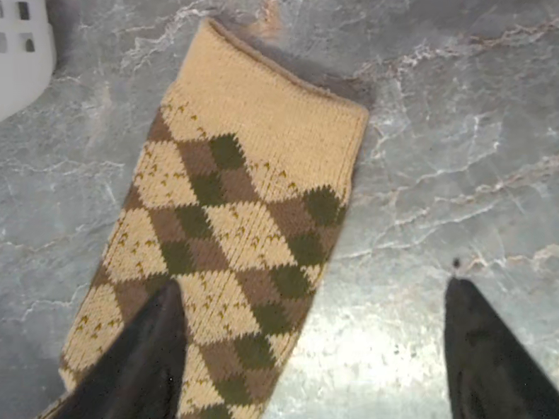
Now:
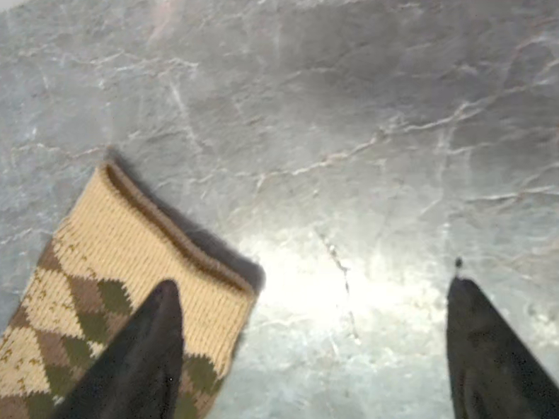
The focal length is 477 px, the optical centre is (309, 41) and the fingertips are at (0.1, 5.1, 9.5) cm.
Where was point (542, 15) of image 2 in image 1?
[368, 103]
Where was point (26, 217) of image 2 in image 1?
[0, 308]
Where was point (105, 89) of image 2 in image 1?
[56, 191]
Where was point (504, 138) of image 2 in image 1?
[355, 204]
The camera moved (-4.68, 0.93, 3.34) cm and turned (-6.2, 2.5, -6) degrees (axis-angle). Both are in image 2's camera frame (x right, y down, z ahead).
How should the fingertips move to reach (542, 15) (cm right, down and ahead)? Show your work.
In image 1: (368, 103)
Lens distortion: small
Without the rotation = (368, 103) rotated by (6.2, -2.5, 6) degrees = (343, 56)
Shift in x = 343 - 542 = -199 px
Pixels from centre = 343 - 309 = 34 px
Depth = (focal length * move right - pixels from centre * move ahead) / shift = (477 * (-4.68) - 34 * 3.34) / (-199) = (-2232.36 - 113.56) / (-199) = -2345.92 / (-199) = 11.8 cm
Right of the camera = (x - centre x) * depth / focal length = (542 - 309) * 11.8 / 477 = 5.8 cm
Down from the camera = (y - centre y) * depth / focal length = (15 - 41) * 11.8 / 477 = -0.6 cm
Offset = (right, down, depth) - fingertips = (5.8, -0.6, 11.8) - (0.1, 5.1, 9.5) = (5.7, -5.7, 2.3) cm
Is that point where the fingertips would close? no
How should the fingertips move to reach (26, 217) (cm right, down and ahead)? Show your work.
In image 1: (0, 308)
Lens distortion: small
Without the rotation = (0, 308) rotated by (6.2, -2.5, 6) degrees = (-37, 217)
Shift in x = -37 - 26 = -63 px
Pixels from centre = -37 - 309 = -346 px
Depth = (focal length * move right - pixels from centre * move ahead) / shift = (477 * (-4.68) - (-346) * 3.34) / (-63) = (-2232.36 - (-1155.64)) / (-63) = -1076.72 / (-63) = 17.1 cm
Right of the camera: about -10.2 cm
Down from the camera: about 5.9 cm
Offset = (right, down, depth) - fingertips = (-10.2, 5.9, 17.1) - (0.1, 5.1, 9.5) = (-10.3, 0.8, 7.6) cm
Is that point where the fingertips would close? no
